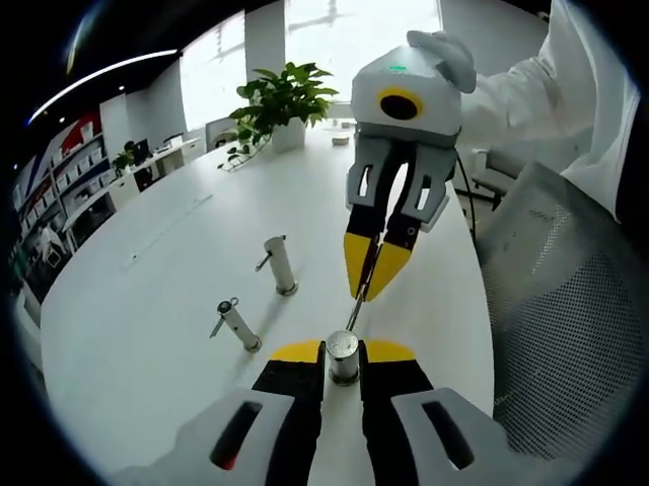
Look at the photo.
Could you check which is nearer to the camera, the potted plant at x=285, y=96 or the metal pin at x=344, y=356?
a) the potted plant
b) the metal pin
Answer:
b
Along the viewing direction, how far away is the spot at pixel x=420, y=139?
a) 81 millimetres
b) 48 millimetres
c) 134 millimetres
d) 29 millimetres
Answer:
c
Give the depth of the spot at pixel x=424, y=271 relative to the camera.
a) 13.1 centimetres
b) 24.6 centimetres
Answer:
b
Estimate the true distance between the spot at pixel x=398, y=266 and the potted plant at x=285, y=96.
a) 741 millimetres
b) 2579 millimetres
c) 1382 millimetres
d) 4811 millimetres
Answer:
a
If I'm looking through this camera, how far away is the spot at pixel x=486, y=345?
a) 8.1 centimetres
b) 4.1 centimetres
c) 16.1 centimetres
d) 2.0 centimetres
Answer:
c
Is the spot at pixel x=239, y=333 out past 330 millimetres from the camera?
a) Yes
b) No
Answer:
b
